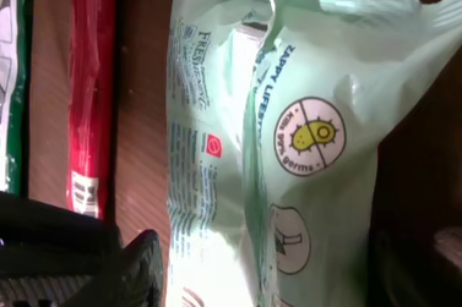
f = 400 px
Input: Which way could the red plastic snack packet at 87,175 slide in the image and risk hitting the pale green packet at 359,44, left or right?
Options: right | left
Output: right
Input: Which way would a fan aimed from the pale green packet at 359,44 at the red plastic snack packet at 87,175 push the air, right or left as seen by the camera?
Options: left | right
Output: left
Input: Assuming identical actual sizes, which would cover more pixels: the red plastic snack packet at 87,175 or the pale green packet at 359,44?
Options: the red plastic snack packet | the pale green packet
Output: the pale green packet
